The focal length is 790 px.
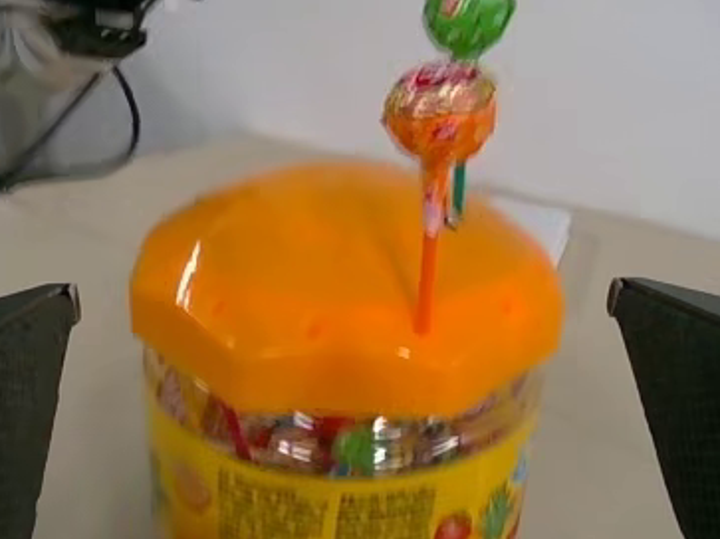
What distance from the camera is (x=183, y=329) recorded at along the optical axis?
190mm

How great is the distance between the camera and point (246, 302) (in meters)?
0.188

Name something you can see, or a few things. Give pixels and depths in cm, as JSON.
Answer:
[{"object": "jar", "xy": [344, 367], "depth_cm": 17.6}]

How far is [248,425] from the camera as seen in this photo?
18.5cm

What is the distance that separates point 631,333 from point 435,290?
89mm

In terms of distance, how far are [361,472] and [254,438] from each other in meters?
0.026

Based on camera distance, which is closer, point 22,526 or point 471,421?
point 22,526

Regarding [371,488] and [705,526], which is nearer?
[705,526]

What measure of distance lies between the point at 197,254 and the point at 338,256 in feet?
0.124

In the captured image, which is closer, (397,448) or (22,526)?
(22,526)

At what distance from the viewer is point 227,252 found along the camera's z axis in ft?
0.677

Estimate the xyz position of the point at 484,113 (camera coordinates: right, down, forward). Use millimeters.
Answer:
(25, -32, 160)

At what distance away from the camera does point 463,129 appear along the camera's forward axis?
157 mm

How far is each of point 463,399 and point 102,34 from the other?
265mm

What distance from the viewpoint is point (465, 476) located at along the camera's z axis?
0.195 meters

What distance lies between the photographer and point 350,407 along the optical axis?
17.9 cm

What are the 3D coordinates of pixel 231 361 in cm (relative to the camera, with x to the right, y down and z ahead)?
(-3.0, 2.1, 17.8)

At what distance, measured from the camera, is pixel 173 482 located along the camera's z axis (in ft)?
0.688
